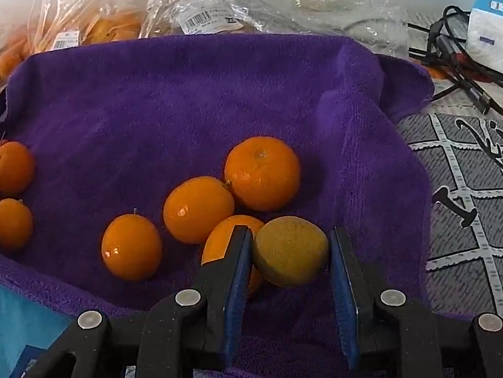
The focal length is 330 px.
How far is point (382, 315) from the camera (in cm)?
7.2
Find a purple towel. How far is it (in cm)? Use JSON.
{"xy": [117, 123], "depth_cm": 22.3}
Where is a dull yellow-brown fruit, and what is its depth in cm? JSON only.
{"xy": [290, 250], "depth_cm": 10.4}
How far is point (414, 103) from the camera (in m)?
0.221
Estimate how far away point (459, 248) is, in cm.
14.6
